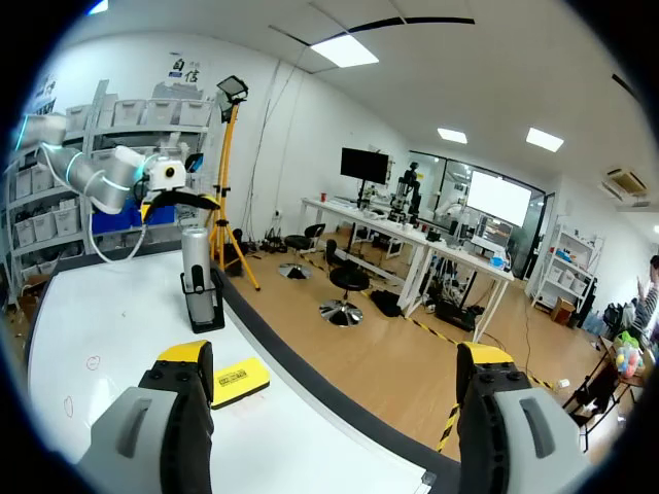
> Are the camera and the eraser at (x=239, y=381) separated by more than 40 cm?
no
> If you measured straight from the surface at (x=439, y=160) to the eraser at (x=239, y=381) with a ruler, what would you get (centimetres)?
608.9 cm
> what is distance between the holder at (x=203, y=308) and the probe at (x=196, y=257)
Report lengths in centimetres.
9.6 cm
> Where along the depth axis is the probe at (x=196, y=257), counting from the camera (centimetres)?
30.5 cm
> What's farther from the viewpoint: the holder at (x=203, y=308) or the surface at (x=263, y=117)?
the surface at (x=263, y=117)
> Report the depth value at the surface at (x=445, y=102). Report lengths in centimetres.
237.4 cm
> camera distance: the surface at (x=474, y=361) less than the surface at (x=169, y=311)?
yes
